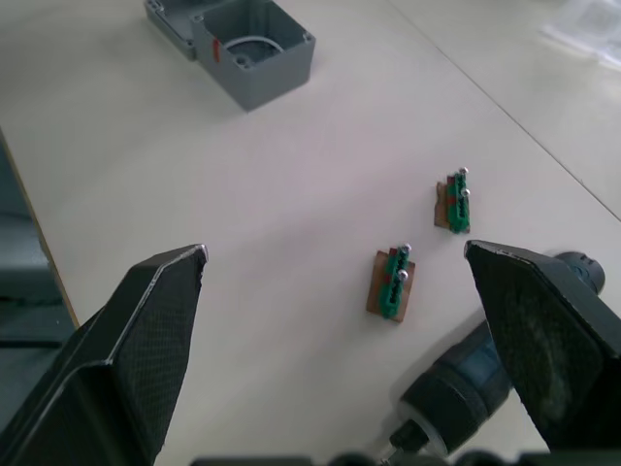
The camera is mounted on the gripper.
1. What distance separates the spot at pixel (222, 38) from the camera? Use a full sentence.
As far as I can tell, the spot at pixel (222, 38) is 33.8 centimeters from the camera.
2. does the spot at pixel (582, 336) exceed 4 centimeters in distance from the camera
Reply YES or NO.
YES
3. So how far away from us is the spot at pixel (568, 164) in this picture? Use a full sentence.
The distance between the camera and the spot at pixel (568, 164) comes out to 32.6 centimeters.
4. Camera distance of the spot at pixel (88, 326)? Use a full sentence.
The z-distance from the camera to the spot at pixel (88, 326) is 6.5 centimeters.
